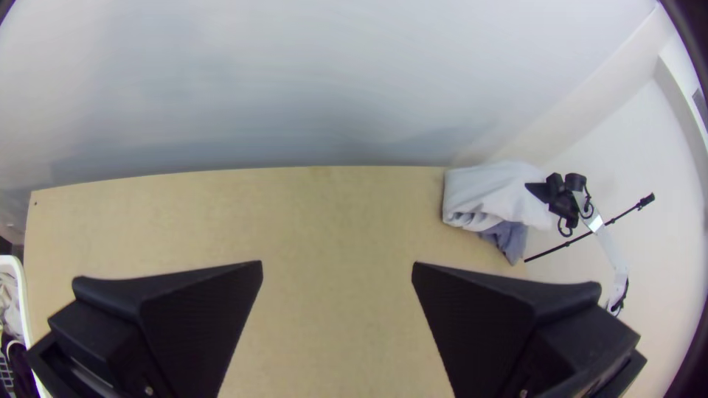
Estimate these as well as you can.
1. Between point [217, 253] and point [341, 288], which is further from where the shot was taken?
point [341, 288]
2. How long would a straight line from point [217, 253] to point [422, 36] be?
500mm
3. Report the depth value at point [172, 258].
300mm
